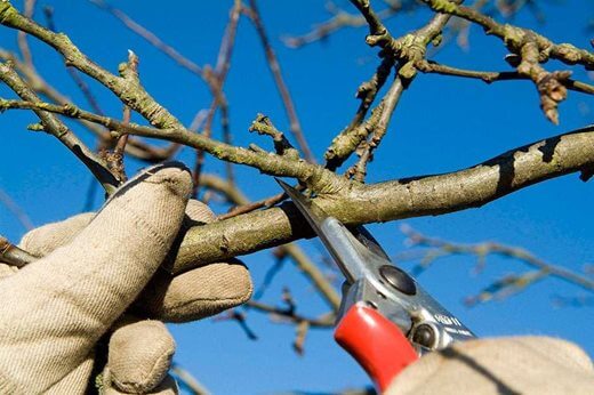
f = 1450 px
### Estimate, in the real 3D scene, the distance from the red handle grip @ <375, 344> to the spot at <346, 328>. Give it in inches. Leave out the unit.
0.5

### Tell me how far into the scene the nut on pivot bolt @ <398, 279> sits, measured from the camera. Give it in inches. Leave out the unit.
24.2

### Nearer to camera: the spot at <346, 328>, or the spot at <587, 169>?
spot at <346, 328>

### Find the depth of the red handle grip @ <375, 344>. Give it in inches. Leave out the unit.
21.9

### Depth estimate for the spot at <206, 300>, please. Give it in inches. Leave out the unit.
26.9

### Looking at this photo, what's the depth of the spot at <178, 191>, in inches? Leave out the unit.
25.9

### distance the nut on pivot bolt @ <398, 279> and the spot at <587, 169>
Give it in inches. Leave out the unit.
4.2

